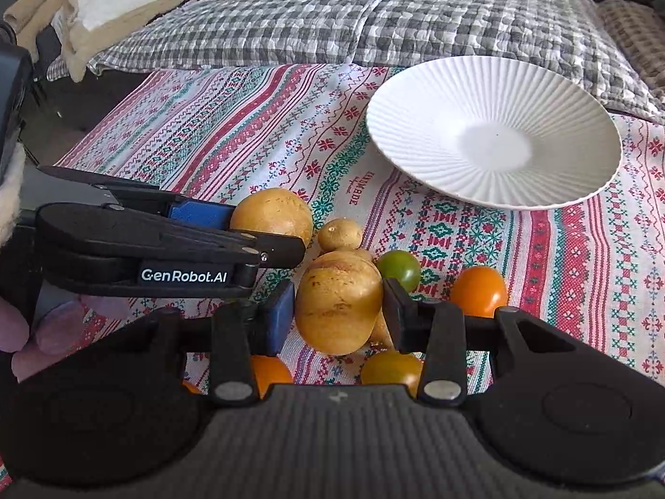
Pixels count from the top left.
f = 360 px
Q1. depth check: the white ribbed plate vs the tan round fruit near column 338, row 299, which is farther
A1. The white ribbed plate

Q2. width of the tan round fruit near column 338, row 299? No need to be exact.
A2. 3 cm

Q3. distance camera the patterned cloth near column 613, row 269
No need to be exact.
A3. 17 cm

